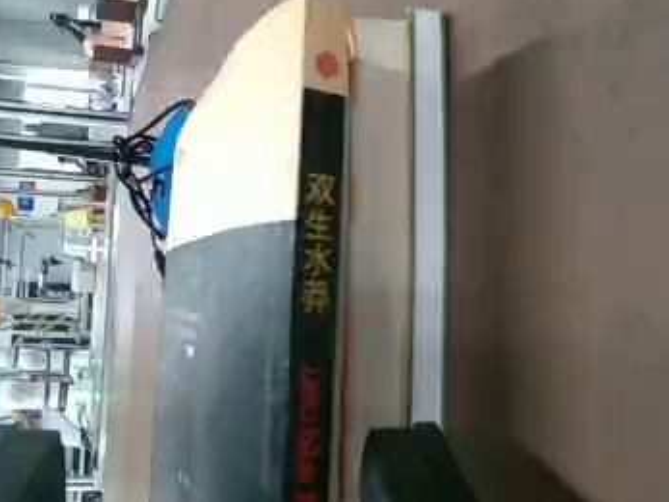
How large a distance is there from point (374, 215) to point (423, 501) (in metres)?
0.09

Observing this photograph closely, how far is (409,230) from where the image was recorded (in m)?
0.20

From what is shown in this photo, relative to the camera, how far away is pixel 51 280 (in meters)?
5.01

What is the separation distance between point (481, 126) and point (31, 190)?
16.623 ft

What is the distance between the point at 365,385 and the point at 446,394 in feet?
0.07

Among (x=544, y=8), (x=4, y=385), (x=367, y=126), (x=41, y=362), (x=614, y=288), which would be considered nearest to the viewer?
(x=614, y=288)

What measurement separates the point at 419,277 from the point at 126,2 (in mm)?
1944

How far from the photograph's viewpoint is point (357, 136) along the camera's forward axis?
0.19 metres

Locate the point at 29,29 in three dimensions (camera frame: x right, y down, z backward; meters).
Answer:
(-2.256, -1.638, -5.267)

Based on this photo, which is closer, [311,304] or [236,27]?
[311,304]

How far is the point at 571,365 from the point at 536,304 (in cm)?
1.7

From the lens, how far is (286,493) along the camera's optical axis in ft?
0.49

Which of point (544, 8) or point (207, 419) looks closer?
point (544, 8)

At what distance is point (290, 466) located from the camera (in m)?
0.15

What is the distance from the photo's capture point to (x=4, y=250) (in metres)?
4.91

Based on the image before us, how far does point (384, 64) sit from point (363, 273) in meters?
0.06

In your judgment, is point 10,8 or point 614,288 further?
point 10,8

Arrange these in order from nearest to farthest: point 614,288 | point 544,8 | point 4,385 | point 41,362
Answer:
point 614,288 < point 544,8 < point 4,385 < point 41,362

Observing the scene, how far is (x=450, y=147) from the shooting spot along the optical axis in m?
0.20

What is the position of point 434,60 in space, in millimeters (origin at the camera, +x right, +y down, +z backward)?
(27, -52, -204)

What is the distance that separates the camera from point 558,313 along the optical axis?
157mm

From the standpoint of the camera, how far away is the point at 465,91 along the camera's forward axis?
0.20 metres

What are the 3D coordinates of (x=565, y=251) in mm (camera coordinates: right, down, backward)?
(46, 0, -155)
